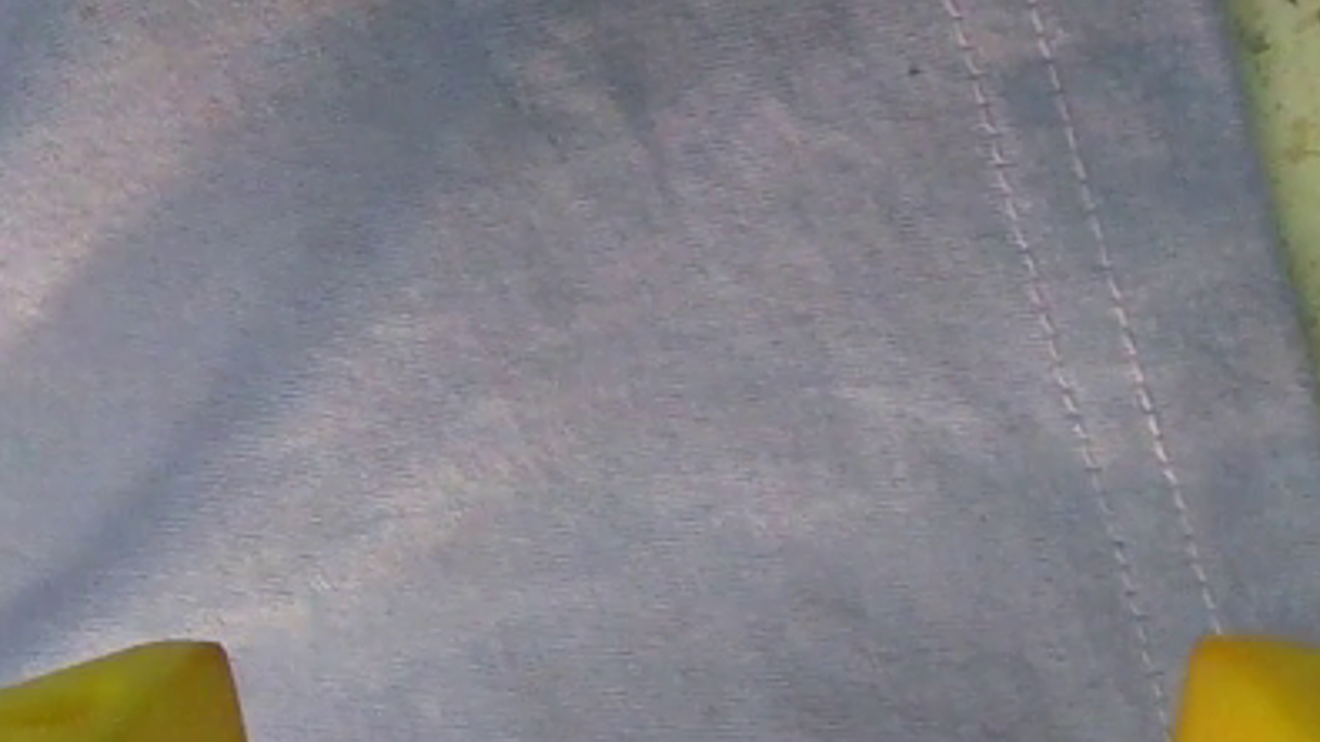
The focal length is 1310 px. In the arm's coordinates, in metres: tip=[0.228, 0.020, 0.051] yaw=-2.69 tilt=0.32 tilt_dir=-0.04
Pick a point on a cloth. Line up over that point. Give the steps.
Cloth: at (426, 81)
Where the gripper would land: (820, 441)
Error right in the image ~ -0.041 m
Error up in the image ~ 0.035 m
Image right, in the arm's axes = (cos(yaw), sin(yaw)) = (cos(-2.69), sin(-2.69)) = (-0.900, -0.436)
Image up, in the arm's axes = (-sin(yaw), cos(yaw)) = (0.436, -0.900)
Move = error right * image right + error up * image up = -0.041 * (-0.900, -0.436) + 0.035 * (0.436, -0.900) = (0.052, -0.014) m
New position = tip + move = (0.228, 0.020) + (0.052, -0.014) = (0.280, 0.006) m
Length of the move = sqrt(0.052**2 + (-0.014)**2) = 0.054 m
Lined up to begin with (within 0.02 m)? 0.054 >= 0.02, so no
